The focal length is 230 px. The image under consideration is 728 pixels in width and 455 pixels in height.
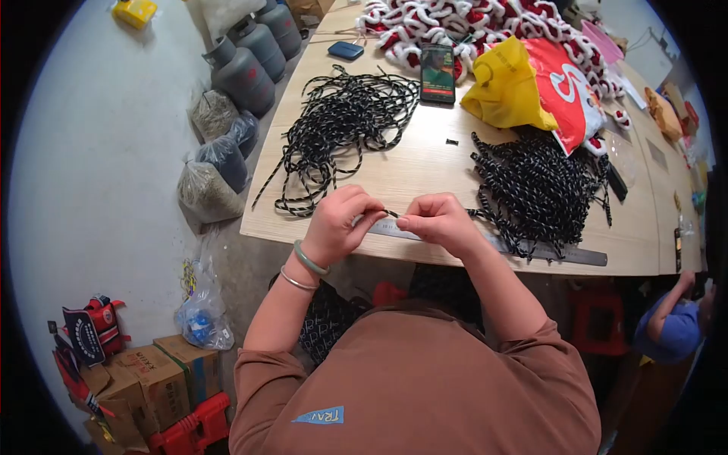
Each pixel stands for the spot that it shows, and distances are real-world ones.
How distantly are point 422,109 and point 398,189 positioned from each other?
19.7cm

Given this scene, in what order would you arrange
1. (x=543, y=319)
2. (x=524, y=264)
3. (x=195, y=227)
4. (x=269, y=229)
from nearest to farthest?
1. (x=543, y=319)
2. (x=524, y=264)
3. (x=269, y=229)
4. (x=195, y=227)

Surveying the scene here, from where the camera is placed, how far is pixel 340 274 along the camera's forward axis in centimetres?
105.0

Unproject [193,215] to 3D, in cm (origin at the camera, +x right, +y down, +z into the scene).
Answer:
(-103.0, -5.4, 112.6)

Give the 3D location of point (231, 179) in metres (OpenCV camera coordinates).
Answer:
(-0.773, -0.261, 1.178)

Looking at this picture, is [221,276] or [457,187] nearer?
[457,187]

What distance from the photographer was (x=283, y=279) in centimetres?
31.9

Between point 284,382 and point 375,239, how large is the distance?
28.0 centimetres

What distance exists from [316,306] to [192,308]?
93.8 centimetres

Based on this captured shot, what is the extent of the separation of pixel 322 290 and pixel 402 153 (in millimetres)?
430

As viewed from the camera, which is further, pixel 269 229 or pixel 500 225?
pixel 269 229

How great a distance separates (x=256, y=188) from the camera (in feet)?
1.496

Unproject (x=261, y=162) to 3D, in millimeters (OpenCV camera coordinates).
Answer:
(-230, -138, 468)

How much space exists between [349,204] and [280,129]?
0.315 m

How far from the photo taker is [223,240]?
1.255 m

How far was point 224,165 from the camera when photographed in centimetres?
112.8

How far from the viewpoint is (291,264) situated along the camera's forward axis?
0.320 metres

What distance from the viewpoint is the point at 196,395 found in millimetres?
717

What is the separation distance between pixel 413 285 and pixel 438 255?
244mm

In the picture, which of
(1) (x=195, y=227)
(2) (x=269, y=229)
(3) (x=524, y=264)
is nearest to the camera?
(3) (x=524, y=264)

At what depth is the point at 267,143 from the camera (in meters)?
0.477

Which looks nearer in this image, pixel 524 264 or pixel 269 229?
pixel 524 264

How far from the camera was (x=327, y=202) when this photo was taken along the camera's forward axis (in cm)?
29.8
